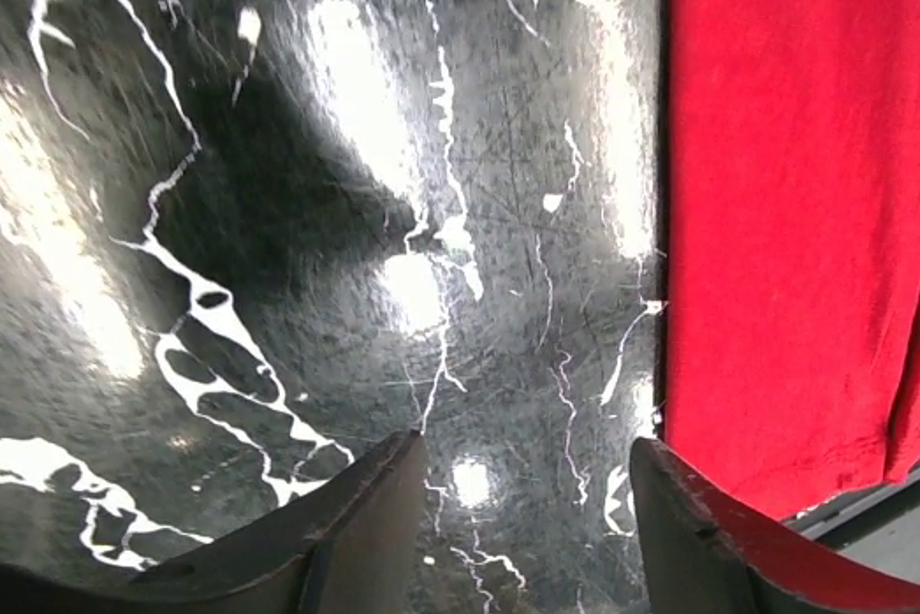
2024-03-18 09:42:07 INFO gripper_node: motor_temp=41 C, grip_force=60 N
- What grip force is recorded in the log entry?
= The recorded grip force is 60 N.
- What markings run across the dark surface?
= Irregular white veins
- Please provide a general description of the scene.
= Two dark gripper fingers extend from the bottom of the view over a shiny black and white surface. A piece of red fabric lies along the right side, and bright reflections of light appear across the surface.
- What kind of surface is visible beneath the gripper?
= It is a glossy, dark surface with a marble-like appearance.
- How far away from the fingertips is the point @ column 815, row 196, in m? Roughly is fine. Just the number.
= 0.16
